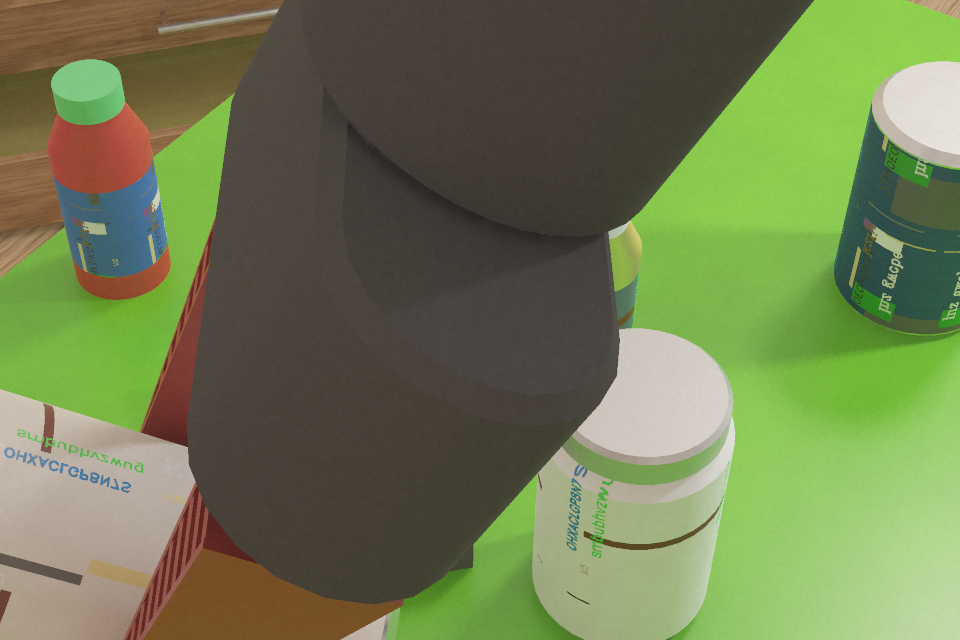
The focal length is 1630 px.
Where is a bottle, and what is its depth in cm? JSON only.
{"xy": [106, 184], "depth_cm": 72.8}
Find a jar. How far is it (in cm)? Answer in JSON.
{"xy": [637, 496], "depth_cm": 57.4}
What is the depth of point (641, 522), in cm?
58.2
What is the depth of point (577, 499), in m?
0.586
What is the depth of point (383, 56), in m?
0.252
